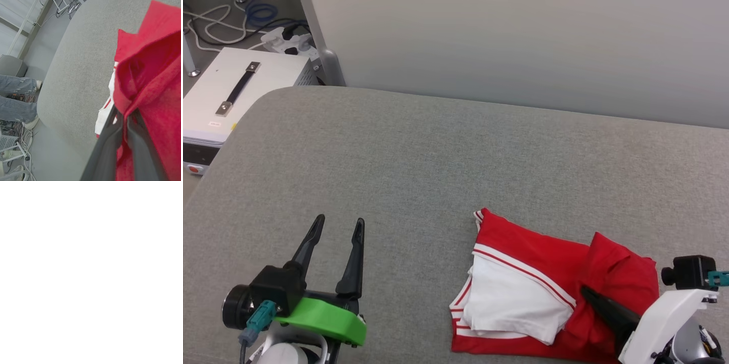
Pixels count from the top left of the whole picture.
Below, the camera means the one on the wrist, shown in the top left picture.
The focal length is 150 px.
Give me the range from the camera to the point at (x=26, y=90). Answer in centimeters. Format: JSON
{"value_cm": 188.5}

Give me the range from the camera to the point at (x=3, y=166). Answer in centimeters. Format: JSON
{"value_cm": 135.4}

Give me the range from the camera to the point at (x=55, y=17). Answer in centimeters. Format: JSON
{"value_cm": 264.9}

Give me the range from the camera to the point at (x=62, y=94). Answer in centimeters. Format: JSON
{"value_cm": 43.2}

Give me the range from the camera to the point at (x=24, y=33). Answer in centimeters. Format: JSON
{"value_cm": 309.8}

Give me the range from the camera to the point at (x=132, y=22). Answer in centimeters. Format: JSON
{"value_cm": 28.5}

